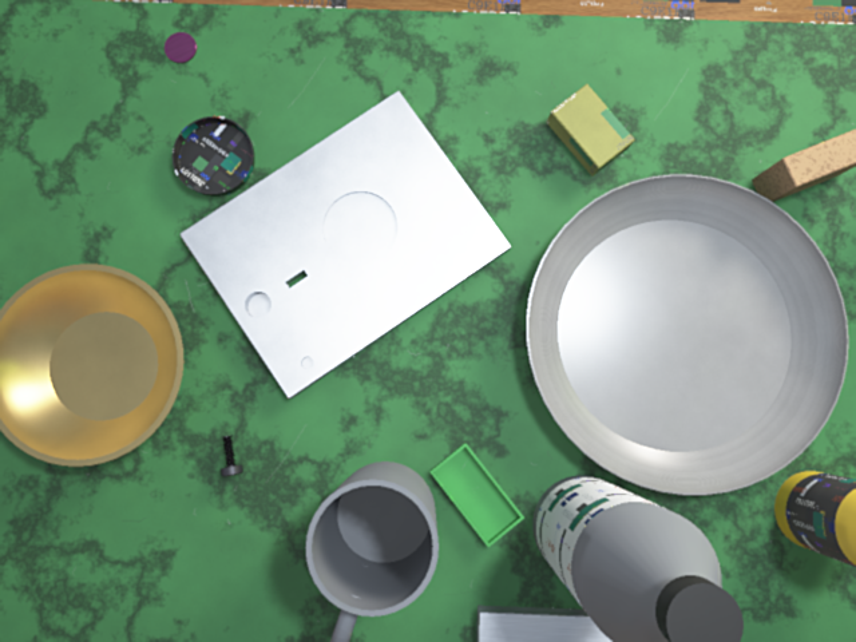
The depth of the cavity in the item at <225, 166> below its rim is 0.010 metres.
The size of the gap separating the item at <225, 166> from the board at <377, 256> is 0.006 metres.
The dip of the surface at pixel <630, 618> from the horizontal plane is 63°.
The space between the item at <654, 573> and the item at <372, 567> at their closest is 0.068 metres.
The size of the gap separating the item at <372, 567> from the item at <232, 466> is 0.066 metres.
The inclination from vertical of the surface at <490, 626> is 90°.
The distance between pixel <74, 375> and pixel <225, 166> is 0.182 metres.
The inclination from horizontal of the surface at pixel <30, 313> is 53°.
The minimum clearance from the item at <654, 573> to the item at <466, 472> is 0.008 metres.
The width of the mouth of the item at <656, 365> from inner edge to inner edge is 0.216 metres.
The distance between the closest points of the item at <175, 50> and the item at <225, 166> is 0.053 metres.
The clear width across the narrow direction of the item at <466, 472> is 0.028 metres.
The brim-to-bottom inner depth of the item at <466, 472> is 0.008 metres.
